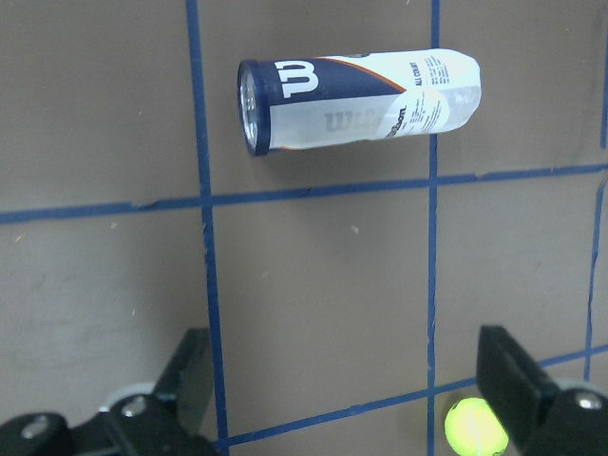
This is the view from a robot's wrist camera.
1. The gripper tips — how far from the tennis ball at [473, 431]?
[a] 40 cm
[b] 64 cm
a
